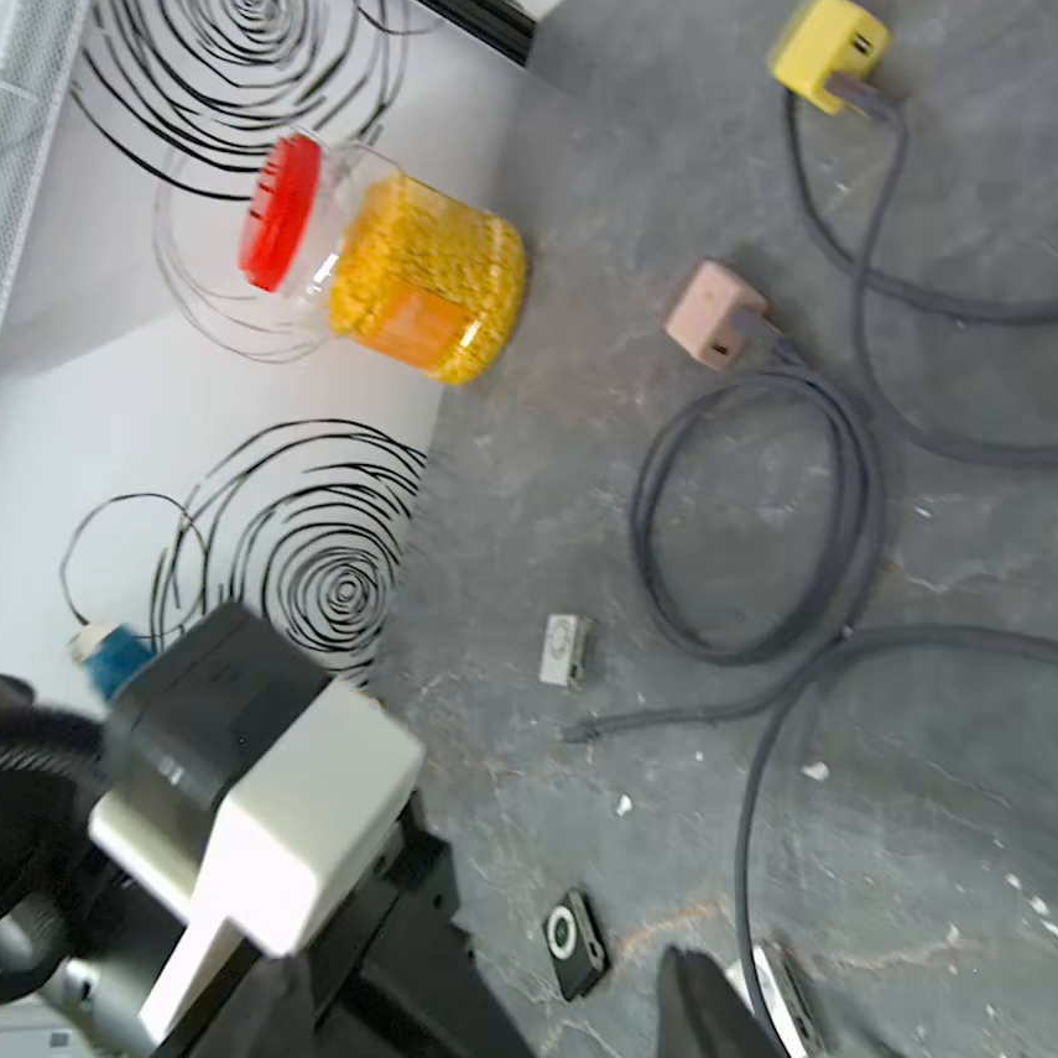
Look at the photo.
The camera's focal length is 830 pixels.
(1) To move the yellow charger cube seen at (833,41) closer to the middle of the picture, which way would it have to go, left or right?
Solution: Left
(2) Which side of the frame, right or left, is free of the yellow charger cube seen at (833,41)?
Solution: Left
